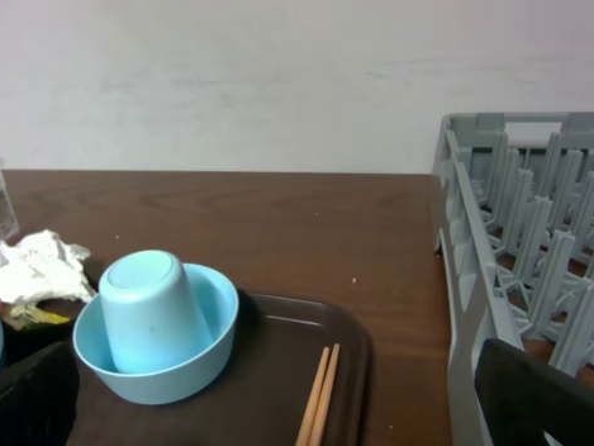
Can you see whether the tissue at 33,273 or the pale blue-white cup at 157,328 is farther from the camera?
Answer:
The tissue is further away.
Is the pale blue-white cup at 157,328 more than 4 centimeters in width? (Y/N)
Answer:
Y.
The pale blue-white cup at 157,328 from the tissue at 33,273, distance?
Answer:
Around 197 millimeters, point to point.
